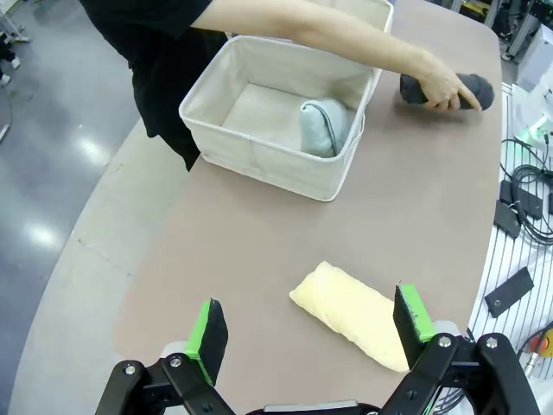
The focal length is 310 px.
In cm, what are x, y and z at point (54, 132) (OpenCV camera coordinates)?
(-164.2, -58.7, 187.7)

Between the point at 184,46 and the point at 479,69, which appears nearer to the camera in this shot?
the point at 184,46

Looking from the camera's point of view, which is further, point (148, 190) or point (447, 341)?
point (148, 190)

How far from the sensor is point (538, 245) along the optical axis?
607 mm

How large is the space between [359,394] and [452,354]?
1.453 feet

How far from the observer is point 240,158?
1.698 ft

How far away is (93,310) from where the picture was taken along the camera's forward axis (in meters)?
1.394

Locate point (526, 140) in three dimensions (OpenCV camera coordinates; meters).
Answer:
(0.755, -0.213, 0.707)

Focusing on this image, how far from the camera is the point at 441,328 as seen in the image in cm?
9.8

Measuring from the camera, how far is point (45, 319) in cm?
139.8

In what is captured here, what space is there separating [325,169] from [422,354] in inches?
14.75

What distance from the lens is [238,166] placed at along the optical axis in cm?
55.4

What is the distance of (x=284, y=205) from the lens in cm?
55.8

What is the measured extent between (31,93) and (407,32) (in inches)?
118.65

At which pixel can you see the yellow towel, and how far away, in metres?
(354, 315), 0.423 metres

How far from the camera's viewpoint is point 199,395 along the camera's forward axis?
0.265ft

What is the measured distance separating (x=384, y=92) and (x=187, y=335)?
2.059ft

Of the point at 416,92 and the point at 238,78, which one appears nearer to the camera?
the point at 416,92
